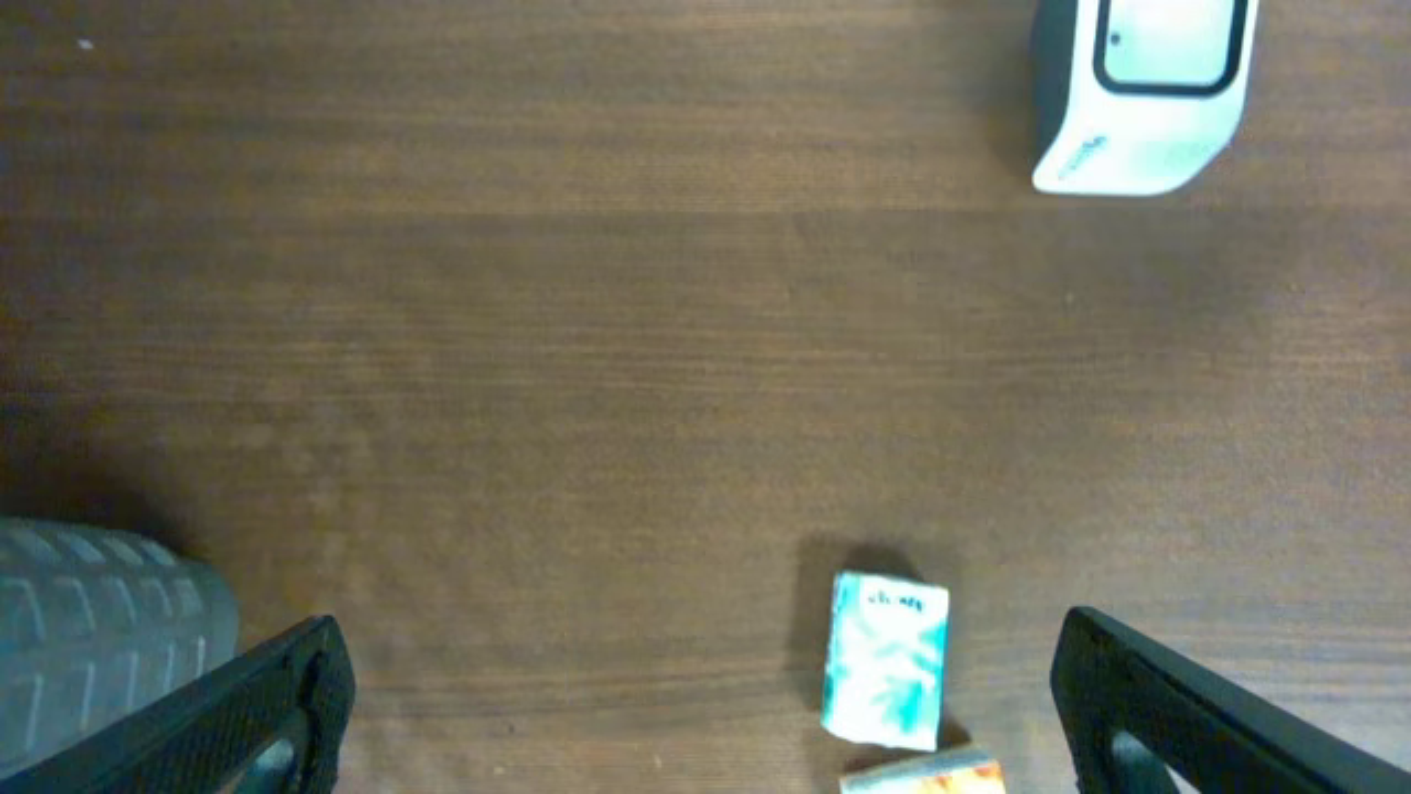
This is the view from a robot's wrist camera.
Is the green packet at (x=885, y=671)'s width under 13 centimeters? yes
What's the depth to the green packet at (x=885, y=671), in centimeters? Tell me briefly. The camera sees the green packet at (x=885, y=671) at a depth of 34.0 centimeters.
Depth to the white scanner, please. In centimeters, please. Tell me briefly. Relative to the camera, the white scanner sits at a depth of 35.5 centimeters.
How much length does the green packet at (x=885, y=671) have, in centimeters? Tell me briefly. Lengthwise, the green packet at (x=885, y=671) comes in at around 7.7 centimeters.
